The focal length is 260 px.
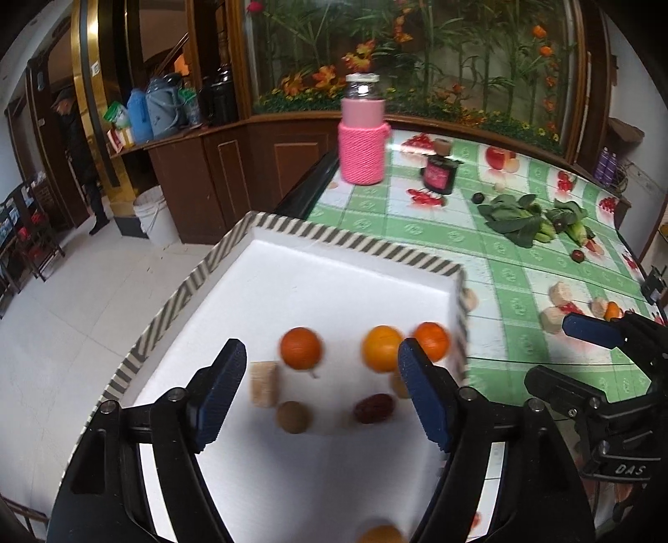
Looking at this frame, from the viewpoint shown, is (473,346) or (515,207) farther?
(515,207)

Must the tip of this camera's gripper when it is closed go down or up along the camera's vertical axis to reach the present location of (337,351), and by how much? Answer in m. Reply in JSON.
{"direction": "down", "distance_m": 0.025}

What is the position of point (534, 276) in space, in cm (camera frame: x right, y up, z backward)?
(27.2, -0.3, -24.6)

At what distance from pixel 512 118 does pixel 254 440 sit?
5.103 ft

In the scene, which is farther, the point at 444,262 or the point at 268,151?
the point at 268,151

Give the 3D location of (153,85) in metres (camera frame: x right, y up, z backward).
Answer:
(-0.875, 0.985, -0.847)

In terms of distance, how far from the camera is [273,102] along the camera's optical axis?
1.073m

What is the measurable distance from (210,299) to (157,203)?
5.207 ft

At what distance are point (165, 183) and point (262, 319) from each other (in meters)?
1.478

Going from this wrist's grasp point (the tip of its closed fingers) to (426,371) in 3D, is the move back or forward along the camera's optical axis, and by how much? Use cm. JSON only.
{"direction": "back", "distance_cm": 4.5}

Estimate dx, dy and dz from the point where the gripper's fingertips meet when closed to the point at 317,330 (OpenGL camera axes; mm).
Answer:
(-3, -11, -75)

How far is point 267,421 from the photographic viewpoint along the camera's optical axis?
152mm

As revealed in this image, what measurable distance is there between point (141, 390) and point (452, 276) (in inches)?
11.40

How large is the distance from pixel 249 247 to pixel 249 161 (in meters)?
1.206

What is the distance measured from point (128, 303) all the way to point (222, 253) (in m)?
1.458

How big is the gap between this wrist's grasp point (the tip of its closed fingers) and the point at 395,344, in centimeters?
6.3

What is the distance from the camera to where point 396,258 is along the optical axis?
235 mm

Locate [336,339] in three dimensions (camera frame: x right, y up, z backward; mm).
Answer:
(12, -52, -200)

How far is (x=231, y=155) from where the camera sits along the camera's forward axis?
1.195 meters

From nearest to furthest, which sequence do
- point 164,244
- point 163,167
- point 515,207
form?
point 515,207 < point 163,167 < point 164,244

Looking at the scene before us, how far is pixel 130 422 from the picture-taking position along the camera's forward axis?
0.188ft

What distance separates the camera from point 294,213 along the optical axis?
338 mm

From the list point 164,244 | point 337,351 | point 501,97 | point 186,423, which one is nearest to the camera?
point 186,423

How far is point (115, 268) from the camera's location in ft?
4.753

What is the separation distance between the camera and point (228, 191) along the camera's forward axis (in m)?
1.320

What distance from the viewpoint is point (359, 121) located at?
1.099ft

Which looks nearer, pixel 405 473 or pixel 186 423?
pixel 186 423
